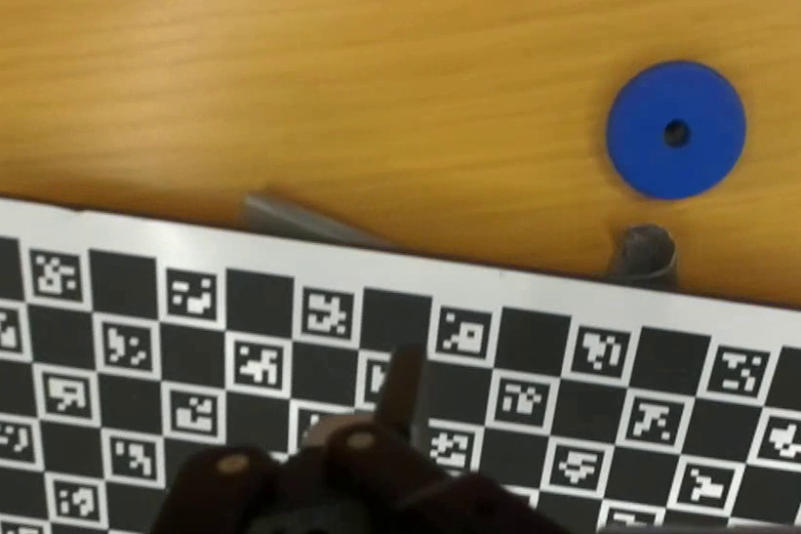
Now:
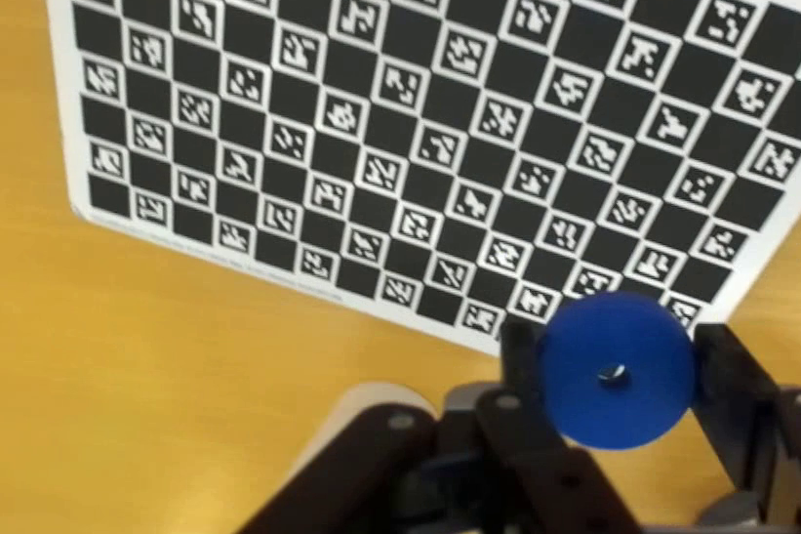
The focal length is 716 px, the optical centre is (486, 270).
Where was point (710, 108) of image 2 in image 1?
[744, 462]
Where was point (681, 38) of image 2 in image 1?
[693, 396]
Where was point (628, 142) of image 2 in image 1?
[659, 510]
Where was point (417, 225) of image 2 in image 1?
out of view
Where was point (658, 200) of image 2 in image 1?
out of view
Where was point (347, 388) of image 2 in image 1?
out of view
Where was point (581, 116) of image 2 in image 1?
[598, 493]
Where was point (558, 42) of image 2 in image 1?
[554, 420]
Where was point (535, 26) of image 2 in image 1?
[525, 409]
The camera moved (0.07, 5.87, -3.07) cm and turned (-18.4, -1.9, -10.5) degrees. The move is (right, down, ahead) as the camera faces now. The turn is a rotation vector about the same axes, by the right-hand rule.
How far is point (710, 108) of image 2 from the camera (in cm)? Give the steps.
Same point in image 1: (744, 462)
Lens distortion: small
With the camera's turn undone = (744, 462) rotated by (18.4, 1.9, 10.5) degrees = (742, 274)
Parallax in y = 274 - 108 = 166 px
Pixels from centre = 274 - 270 = 4 px
Depth = (focal length * move down - pixels from centre * move ahead) / parallax = (716 * 5.87 - 4 * (-3.07)) / 166 = (4202.92 - (-12.28)) / 166 = 4215.2 / 166 = 25.4 cm
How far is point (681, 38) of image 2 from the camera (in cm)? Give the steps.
Same point in image 1: (693, 396)
Lens distortion: small
With the camera's turn undone = (693, 396) rotated by (18.4, 1.9, 10.5) degrees = (711, 203)
Parallax in y = 203 - 38 = 165 px
Pixels from centre = 203 - 270 = -67 px
Depth = (focal length * move down - pixels from centre * move ahead) / parallax = (716 * 5.87 - (-67) * (-3.07)) / 165 = (4202.92 - 205.69) / 165 = 3997.23 / 165 = 24.2 cm
